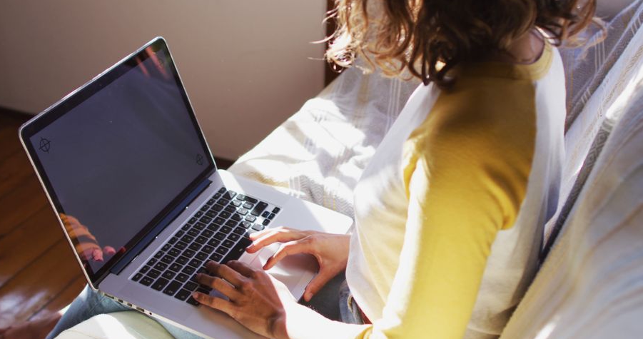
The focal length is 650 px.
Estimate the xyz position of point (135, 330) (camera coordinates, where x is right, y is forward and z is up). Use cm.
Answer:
(-28, 98, -24)

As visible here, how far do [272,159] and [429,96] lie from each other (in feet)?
2.56

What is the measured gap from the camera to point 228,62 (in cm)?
202

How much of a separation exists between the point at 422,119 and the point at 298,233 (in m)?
0.43

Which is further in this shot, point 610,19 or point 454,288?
point 610,19

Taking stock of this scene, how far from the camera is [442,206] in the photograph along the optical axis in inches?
23.5

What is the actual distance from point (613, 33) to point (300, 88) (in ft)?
3.02

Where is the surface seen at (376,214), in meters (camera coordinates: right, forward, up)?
(0.06, 0.75, -0.05)

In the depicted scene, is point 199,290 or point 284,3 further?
point 284,3

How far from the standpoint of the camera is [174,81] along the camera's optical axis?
1.13m

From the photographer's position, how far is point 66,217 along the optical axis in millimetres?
929

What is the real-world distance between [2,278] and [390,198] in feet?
4.61

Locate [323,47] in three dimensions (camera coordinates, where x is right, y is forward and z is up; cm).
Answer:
(1, 193, 36)

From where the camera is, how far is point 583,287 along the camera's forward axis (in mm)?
535

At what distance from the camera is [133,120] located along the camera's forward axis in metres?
1.06

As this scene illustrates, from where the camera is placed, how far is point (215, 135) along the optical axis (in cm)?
218

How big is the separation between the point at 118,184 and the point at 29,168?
49.9 inches

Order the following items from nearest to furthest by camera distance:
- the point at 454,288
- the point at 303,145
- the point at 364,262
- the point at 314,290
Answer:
1. the point at 454,288
2. the point at 364,262
3. the point at 314,290
4. the point at 303,145

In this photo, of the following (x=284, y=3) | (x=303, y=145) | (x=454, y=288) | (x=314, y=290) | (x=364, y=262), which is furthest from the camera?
(x=284, y=3)

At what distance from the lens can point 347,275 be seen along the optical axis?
903 mm

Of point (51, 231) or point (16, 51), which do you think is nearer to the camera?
point (51, 231)

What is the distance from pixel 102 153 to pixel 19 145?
56.7 inches

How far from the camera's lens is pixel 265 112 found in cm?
207
